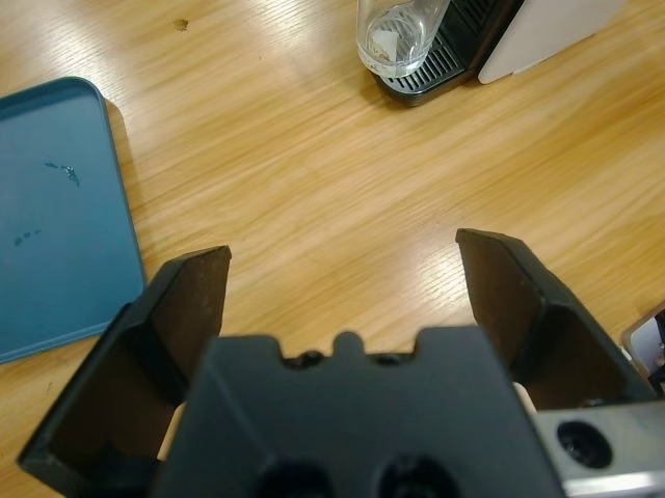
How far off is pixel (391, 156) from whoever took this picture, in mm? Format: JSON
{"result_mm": 294}
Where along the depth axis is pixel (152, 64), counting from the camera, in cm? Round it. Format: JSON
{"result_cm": 29}
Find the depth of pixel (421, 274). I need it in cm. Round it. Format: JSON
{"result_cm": 28}
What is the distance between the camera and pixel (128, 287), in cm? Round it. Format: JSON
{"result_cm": 26}
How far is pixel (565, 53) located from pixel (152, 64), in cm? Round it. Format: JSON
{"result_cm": 42}
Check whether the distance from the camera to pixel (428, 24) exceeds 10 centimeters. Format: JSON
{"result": true}
